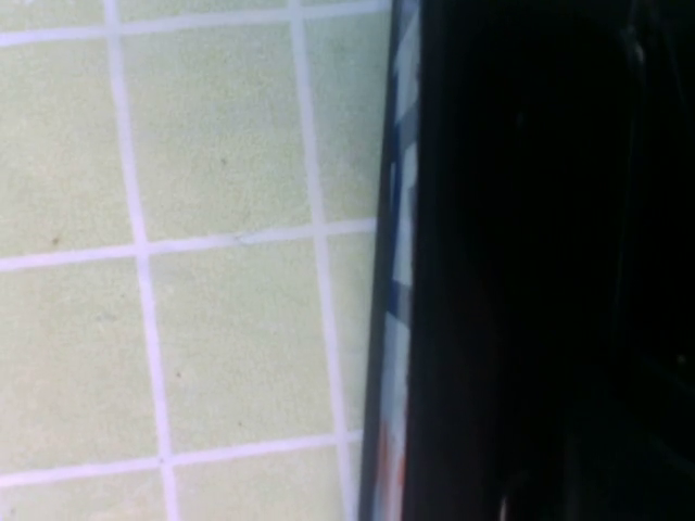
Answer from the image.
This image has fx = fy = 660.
Q1. Taking depth into account, what's the distance between pixel column 43, row 207 and pixel column 169, row 41, in millimetres? A rough figure will do. Number only.
A1. 45

Q2. Report the depth value at pixel column 169, row 41. [millimetres] A rough figure will do. Number only.
A2. 143

Q3. I need to know if pixel column 362, row 503 is closer than 80 mm to the camera. True or false?
A3. false

Q4. How far away does pixel column 147, row 410 sit from the point where this was shot, in millimetres? A rough figure will do. Number only.
A4. 149

Q5. How far from pixel column 95, row 339 is pixel column 147, row 410, in millimetres? A rough figure will do. Number only.
A5. 20

Q6. Kindly provide the distance between pixel column 362, row 503 and pixel column 373, row 232. [millimetres] A rough figure will do. Number only.
A6. 63

Q7. Find the depth of pixel column 373, row 232. [millimetres] A rough figure will do. Number only.
A7. 149

Q8. What's the range from the camera to pixel column 149, row 135, in millimetres? A rough figure will do. Number only.
A8. 144

